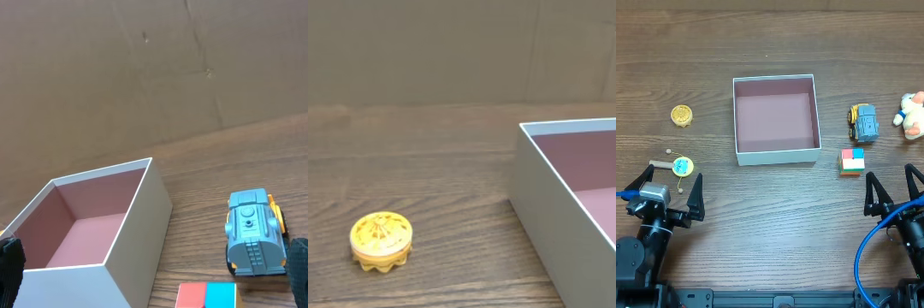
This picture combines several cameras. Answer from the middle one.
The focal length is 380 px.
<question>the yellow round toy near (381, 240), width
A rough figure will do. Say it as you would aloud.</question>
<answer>five centimetres</answer>
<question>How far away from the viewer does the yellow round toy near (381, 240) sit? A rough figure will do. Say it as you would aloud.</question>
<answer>thirty-one centimetres</answer>
